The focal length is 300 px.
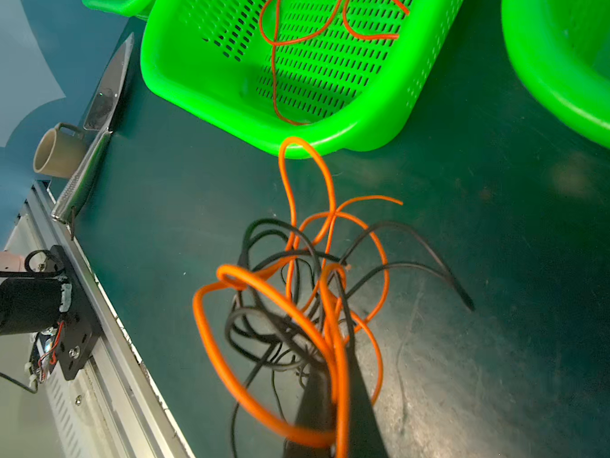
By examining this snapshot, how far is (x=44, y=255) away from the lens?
0.486m

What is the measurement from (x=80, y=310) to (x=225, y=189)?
26.7cm

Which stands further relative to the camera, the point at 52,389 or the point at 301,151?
the point at 52,389

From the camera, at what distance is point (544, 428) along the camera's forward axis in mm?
159

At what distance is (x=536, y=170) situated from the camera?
174 mm

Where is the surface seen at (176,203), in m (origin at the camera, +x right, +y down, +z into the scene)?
(-0.151, -0.031, 0.369)

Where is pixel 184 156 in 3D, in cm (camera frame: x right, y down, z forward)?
(-14.8, -8.5, 37.9)

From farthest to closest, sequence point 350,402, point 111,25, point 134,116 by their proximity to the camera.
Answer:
point 111,25 → point 134,116 → point 350,402

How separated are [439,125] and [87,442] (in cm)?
47.4

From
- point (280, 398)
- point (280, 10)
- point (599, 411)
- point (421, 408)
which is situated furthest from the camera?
point (280, 10)

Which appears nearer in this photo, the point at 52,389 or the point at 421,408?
the point at 421,408

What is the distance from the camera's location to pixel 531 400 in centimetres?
16.4

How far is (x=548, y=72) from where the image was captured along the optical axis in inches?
3.80

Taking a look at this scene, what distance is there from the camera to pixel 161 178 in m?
0.397

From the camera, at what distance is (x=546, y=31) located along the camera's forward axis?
0.324ft

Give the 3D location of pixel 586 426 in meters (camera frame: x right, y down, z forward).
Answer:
(0.141, 0.091, 0.150)

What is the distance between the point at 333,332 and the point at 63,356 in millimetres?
474

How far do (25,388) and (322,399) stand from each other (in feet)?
1.915

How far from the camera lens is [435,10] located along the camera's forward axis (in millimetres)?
125

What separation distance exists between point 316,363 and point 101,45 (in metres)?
0.750

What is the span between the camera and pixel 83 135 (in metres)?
0.510

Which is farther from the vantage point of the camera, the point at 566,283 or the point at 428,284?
the point at 428,284

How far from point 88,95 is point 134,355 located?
52.2cm
